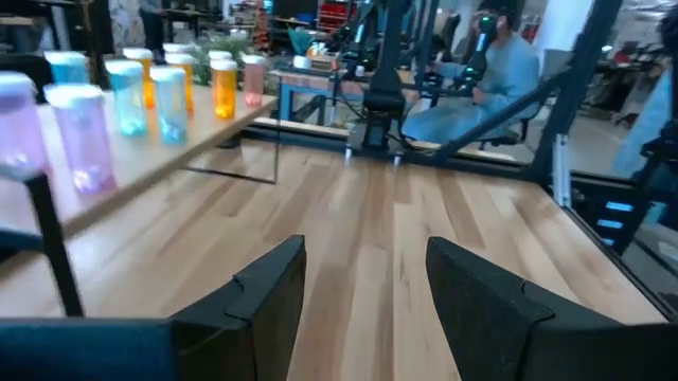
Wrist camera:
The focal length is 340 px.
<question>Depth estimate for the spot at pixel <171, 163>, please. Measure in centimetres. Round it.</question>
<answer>28 centimetres or so.</answer>
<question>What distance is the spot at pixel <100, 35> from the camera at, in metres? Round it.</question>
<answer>The camera is 4.22 metres from the spot at pixel <100, 35>.</answer>
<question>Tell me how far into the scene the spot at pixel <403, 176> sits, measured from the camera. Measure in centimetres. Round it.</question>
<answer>Maybe 70 centimetres.</answer>
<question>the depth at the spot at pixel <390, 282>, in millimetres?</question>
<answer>401 millimetres or so.</answer>
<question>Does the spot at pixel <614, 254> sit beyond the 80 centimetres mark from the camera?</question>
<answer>nope</answer>
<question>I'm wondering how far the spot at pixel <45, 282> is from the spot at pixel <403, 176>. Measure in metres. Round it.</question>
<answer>Roughly 0.57 metres in a straight line.</answer>
